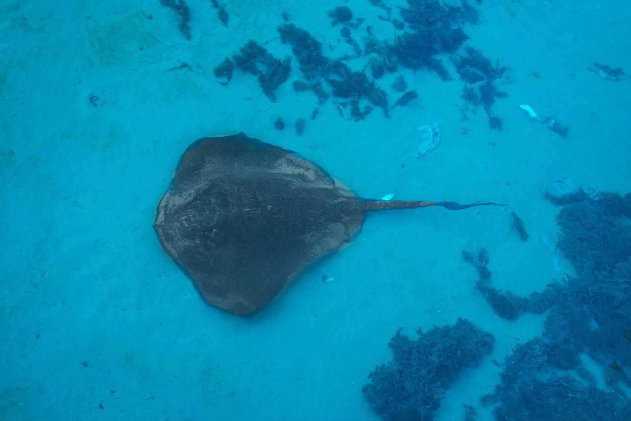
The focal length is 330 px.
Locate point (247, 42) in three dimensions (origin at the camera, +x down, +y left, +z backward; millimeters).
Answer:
(-3685, 1496, -7370)

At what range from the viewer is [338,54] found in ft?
24.6

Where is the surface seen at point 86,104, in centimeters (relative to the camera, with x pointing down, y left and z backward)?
(-215, 463, -686)

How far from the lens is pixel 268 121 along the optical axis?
22.9 ft

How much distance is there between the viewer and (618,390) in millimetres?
5809

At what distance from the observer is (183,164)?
5897mm

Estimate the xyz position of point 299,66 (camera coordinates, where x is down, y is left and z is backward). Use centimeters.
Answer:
(-312, 35, -729)

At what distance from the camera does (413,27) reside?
7.84 metres

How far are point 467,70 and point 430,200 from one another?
3.27 meters

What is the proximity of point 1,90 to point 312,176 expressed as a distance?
6.56 m

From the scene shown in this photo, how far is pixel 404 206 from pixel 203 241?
356 centimetres

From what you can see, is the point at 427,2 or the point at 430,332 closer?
the point at 430,332

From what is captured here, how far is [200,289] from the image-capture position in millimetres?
5516

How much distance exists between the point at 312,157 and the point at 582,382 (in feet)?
21.3

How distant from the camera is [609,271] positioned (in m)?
6.26

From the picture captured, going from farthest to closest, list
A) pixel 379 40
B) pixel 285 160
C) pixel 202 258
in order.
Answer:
pixel 379 40 > pixel 285 160 > pixel 202 258

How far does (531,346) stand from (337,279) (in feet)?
12.1

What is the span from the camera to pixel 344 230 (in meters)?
6.20

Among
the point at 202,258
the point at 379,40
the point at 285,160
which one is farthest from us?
the point at 379,40

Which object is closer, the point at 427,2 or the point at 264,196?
the point at 264,196

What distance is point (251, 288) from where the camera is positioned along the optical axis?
18.3 feet

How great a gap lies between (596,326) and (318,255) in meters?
5.45
